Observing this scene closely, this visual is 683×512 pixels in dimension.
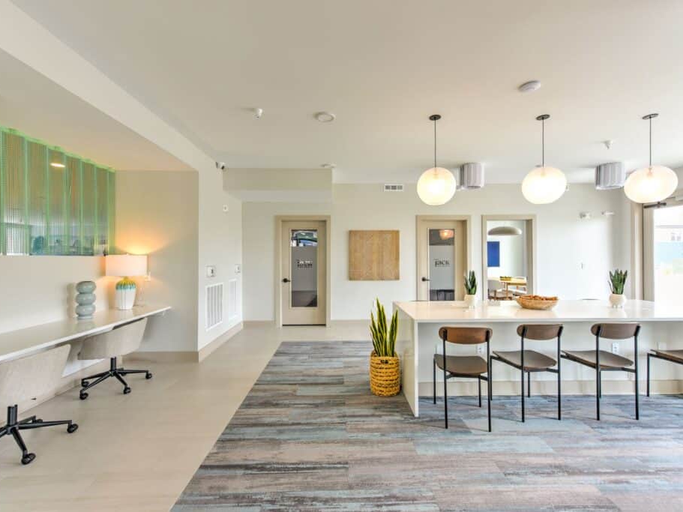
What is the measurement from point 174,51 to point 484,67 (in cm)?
220

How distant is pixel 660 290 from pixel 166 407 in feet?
24.7

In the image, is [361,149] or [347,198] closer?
[361,149]

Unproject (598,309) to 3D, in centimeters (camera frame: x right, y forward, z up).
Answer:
(252, 299, -52)

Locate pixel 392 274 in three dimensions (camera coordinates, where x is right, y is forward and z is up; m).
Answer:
(0.98, 5.94, -0.36)

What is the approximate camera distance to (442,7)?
1718 millimetres

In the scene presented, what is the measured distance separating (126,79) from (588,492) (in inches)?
167

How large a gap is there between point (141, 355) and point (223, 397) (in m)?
1.76

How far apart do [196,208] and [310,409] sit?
286 centimetres

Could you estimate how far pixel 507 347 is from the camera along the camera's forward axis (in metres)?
2.98

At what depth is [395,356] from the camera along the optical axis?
3126 mm

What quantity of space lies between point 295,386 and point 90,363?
231cm

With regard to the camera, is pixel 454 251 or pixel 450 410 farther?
pixel 454 251

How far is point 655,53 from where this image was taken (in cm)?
209

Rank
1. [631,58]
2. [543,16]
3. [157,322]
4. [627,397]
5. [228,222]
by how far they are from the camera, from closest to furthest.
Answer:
[543,16] < [631,58] < [627,397] < [157,322] < [228,222]

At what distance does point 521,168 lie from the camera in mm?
4962

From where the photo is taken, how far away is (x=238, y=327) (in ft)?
18.9

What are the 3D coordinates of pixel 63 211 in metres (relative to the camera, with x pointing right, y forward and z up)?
(-2.78, 3.19, 0.45)

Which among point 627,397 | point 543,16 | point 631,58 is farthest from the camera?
point 627,397

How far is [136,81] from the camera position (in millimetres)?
2527

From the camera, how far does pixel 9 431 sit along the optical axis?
7.18 ft

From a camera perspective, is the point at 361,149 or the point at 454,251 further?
the point at 454,251

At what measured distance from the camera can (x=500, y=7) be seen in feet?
5.63
